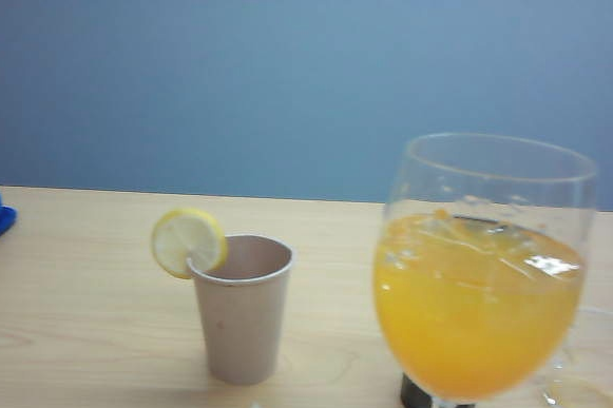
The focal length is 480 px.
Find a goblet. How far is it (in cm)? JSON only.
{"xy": [478, 306], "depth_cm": 16.1}
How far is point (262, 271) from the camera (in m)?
0.369
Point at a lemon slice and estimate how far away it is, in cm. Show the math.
Location: (189, 240)
Edges: (152, 254), (222, 228)
Size in the image = sqrt((222 - 152)^2 + (254 - 228)^2) = 75 px
Real size ≈ 5.4 cm
Distance = focal length * real size / size in the image = 480 * 5.4 / 75 = 34.6 cm
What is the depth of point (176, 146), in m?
0.705
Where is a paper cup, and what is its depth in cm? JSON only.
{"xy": [245, 308], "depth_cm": 31.3}
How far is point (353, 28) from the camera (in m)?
0.622
